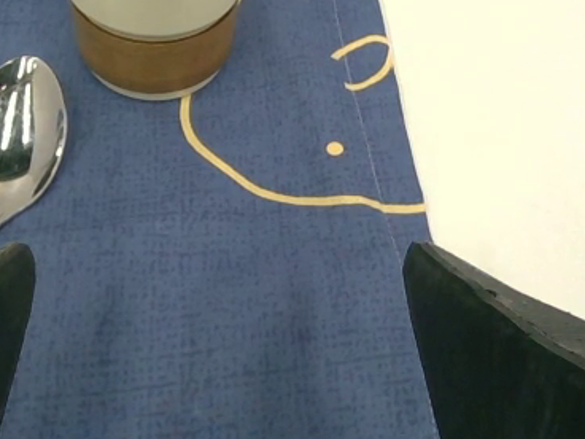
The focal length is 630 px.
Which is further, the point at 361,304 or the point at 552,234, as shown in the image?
the point at 552,234

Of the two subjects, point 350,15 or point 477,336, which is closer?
point 477,336

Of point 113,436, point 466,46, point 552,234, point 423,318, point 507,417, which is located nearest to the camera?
point 507,417

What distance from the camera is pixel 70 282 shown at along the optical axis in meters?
0.214

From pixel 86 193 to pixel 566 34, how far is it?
0.252 meters

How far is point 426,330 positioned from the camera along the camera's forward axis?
0.143 meters

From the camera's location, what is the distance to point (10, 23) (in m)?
0.264

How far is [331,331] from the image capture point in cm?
22.3

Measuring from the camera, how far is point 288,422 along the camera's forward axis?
0.676 ft

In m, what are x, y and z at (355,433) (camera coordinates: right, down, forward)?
(0.020, 0.069, 0.208)

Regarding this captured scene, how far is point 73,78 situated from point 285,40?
3.83 inches

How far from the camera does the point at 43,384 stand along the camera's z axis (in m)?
0.196

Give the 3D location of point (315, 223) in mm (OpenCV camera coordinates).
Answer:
(8, 1, 242)

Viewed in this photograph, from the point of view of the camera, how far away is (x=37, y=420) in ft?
0.628

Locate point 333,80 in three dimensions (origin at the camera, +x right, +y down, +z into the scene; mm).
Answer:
(18, -62, 278)

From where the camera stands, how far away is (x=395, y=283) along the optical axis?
0.771 feet

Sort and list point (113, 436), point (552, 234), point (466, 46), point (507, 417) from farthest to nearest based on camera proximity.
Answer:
point (466, 46), point (552, 234), point (113, 436), point (507, 417)

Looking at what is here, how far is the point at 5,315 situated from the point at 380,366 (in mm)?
132

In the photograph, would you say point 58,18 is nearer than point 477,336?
No

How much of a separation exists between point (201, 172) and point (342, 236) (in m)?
0.060

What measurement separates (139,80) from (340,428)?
0.151 meters

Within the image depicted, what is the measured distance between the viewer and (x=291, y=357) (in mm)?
216

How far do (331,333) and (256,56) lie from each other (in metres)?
0.129
